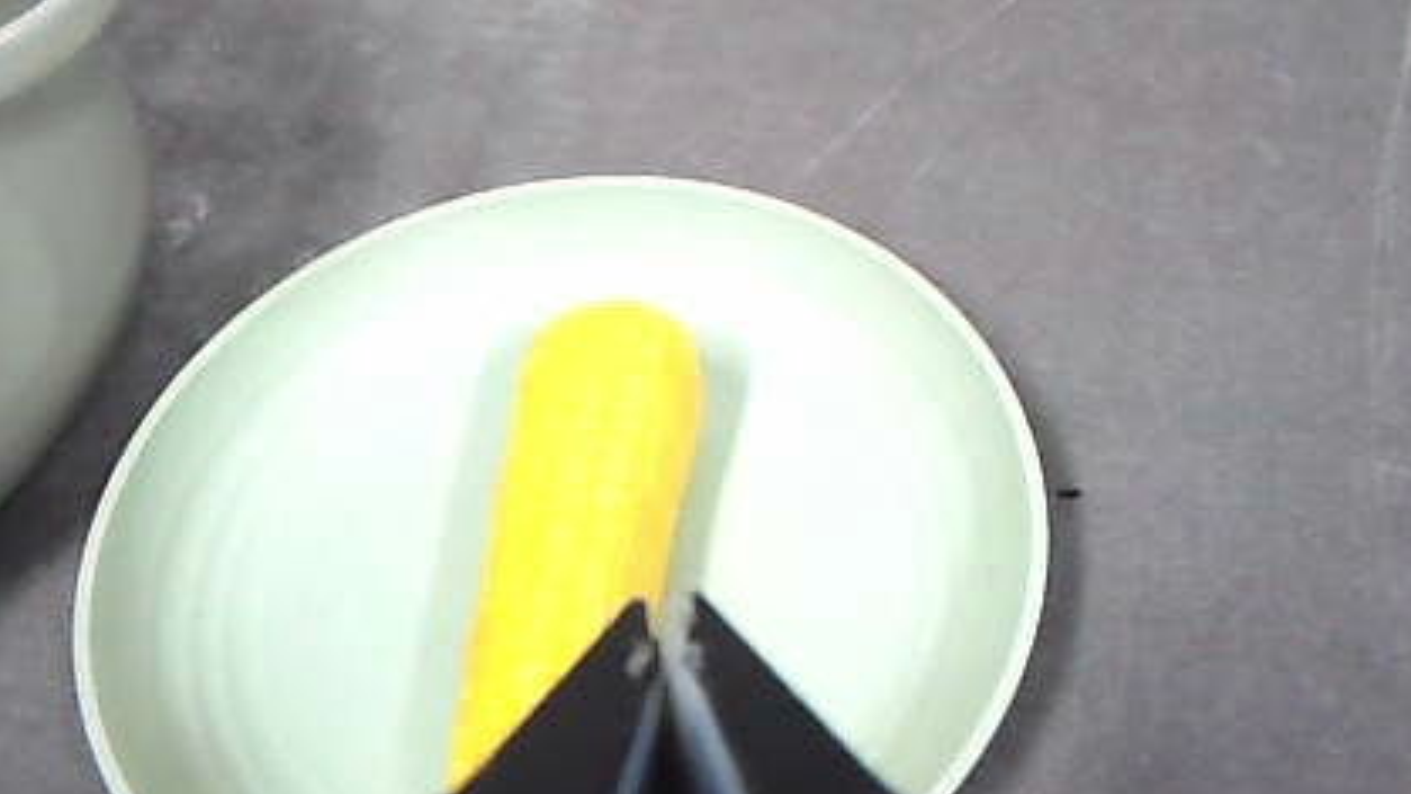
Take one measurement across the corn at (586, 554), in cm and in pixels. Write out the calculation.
Physical size ≈ 3.9 cm
Opposite edges: (488, 533), (670, 572)
Apparent size = √((670 − 488)² + (572 − 533)²) = 186 px
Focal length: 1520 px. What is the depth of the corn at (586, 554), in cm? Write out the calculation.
Distance from the camera = focal length × physical size ÷ apparent size = 1520 × 3.9 ÷ 186 = 31.9 cm
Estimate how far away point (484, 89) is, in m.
0.451
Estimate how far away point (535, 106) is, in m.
0.444
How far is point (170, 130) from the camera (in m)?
0.454
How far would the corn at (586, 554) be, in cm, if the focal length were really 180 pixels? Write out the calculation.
Distance from the camera = focal length × physical size ÷ apparent size = 180 × 3.9 ÷ 186 = 3.8 cm
